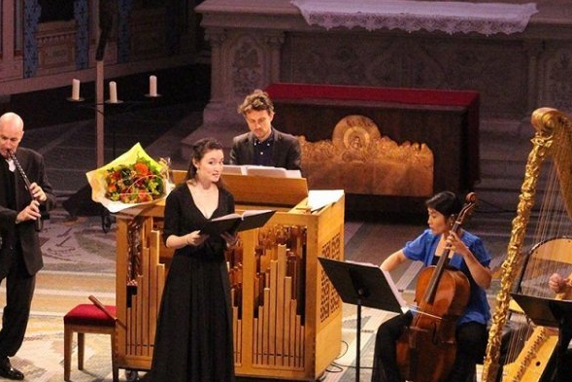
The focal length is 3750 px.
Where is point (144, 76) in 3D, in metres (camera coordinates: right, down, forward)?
(-1.44, -1.17, 38.21)

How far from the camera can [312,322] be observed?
18798mm

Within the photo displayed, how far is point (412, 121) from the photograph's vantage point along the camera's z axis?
27426 millimetres

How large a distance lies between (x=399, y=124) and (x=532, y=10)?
9.37 feet

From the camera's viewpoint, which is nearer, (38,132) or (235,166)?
(235,166)

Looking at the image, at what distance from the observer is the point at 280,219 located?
18.8m

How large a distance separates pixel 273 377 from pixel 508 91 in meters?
11.9

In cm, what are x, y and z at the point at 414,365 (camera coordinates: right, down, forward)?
(62, 84, 1809)

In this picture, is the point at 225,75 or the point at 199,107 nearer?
the point at 225,75

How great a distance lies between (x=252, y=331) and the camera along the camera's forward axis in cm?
1895

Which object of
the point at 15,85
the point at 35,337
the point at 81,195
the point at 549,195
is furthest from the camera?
the point at 15,85

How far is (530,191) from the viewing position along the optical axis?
15879 mm

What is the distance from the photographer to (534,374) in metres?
17.1

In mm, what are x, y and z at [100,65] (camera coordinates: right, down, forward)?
(-1325, -895, 26787)

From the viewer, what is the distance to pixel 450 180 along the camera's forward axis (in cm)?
2735

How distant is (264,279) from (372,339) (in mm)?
2535

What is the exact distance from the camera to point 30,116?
116 feet

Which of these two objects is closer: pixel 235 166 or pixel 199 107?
pixel 235 166

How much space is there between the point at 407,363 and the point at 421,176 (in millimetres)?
9470

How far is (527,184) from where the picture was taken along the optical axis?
15.9 m

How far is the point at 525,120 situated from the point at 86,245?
18.2 ft

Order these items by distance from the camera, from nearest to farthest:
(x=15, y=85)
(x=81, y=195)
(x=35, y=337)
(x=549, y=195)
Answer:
(x=549, y=195) → (x=35, y=337) → (x=81, y=195) → (x=15, y=85)

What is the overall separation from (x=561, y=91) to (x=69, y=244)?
5.74 m
